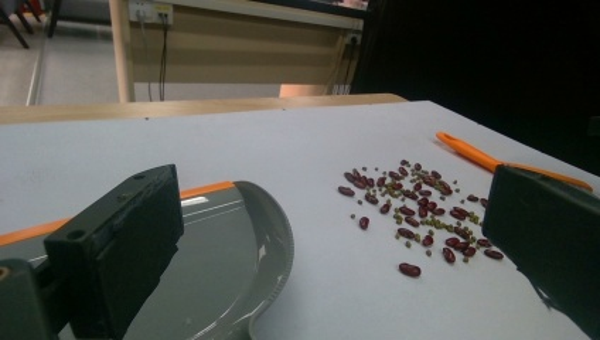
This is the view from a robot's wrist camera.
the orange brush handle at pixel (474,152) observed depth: 45 centimetres.
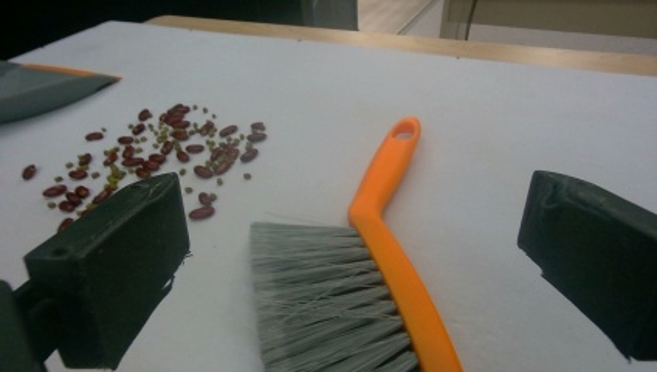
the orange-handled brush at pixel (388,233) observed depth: 18 centimetres.
